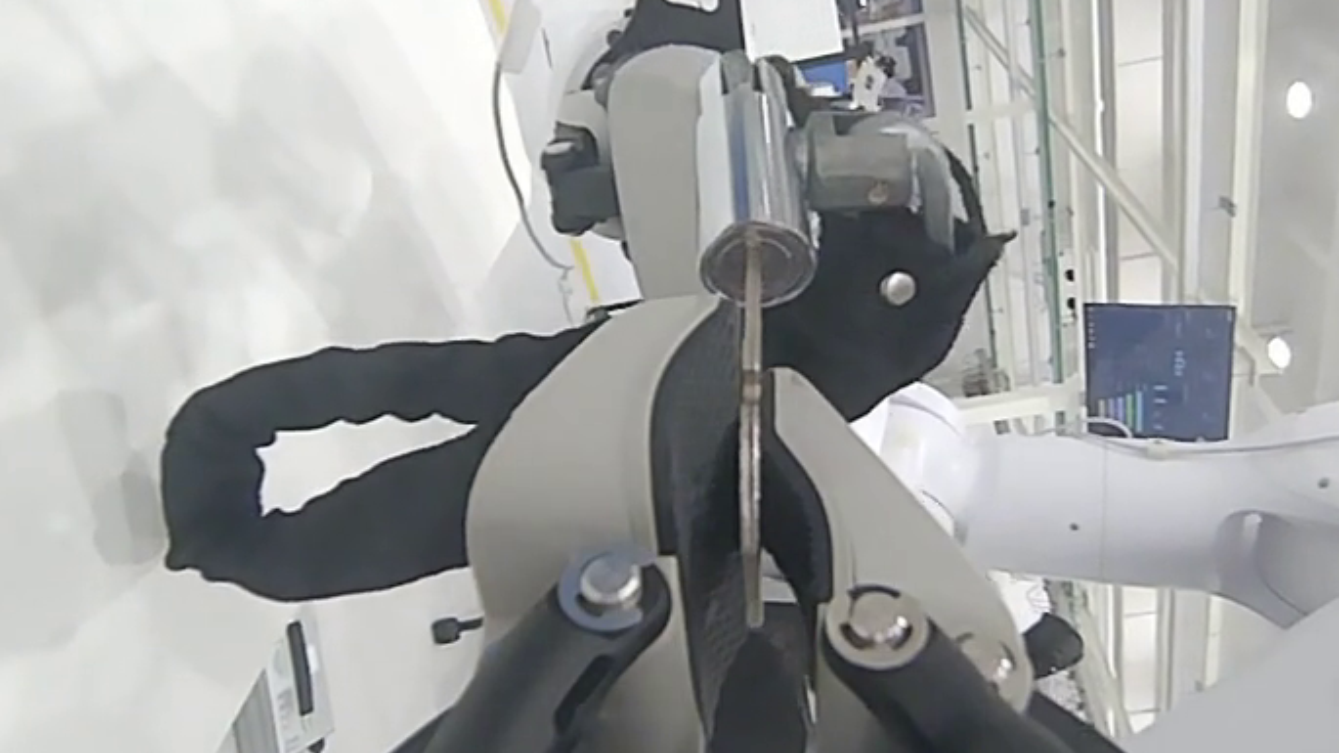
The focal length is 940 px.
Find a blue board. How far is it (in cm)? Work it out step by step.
Position in the image: (1162, 362)
Edges: (1085, 372), (1232, 372)
Apparent size = 1232 - 1085 = 147 px
Real size ≈ 56.3 cm
Depth = focal length × real size / apparent size = 940 × 56.3 / 147 = 360.0 cm
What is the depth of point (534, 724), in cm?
8.0
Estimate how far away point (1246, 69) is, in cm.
419.2
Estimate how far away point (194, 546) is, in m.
0.244
